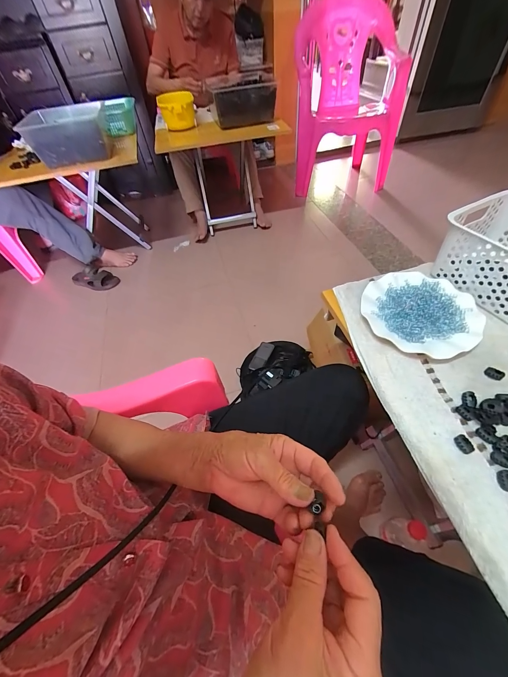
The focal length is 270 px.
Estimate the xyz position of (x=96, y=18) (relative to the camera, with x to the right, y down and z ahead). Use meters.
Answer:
(-0.925, -1.876, 1.596)

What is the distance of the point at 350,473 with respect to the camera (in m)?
0.814

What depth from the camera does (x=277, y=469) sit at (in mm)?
250

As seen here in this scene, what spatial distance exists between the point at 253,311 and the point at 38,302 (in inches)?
53.04

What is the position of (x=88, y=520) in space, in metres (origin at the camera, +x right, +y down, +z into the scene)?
(-0.160, 0.176, 0.263)

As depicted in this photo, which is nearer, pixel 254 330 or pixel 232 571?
pixel 232 571

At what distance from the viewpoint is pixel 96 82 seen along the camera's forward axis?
1747 mm

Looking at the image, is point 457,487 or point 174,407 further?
point 174,407

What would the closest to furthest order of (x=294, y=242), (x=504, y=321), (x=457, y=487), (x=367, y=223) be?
(x=457, y=487), (x=504, y=321), (x=367, y=223), (x=294, y=242)

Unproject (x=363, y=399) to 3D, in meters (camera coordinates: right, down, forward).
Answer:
(0.189, 0.105, 0.468)

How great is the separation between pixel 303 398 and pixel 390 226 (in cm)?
172.2

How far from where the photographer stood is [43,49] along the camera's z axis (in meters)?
1.596

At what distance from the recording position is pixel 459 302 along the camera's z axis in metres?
0.464

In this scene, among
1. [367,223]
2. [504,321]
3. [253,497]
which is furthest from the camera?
[367,223]

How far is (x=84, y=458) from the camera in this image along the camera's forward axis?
11.75 inches

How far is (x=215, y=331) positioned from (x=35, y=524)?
163.3 centimetres

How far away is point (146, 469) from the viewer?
322 mm

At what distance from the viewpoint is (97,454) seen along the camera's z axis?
30.5 cm

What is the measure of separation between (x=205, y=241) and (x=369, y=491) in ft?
5.173

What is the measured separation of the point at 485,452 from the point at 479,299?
269 millimetres

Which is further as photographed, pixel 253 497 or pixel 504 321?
pixel 504 321

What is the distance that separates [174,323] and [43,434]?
1619mm

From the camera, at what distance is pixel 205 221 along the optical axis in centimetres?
173.5
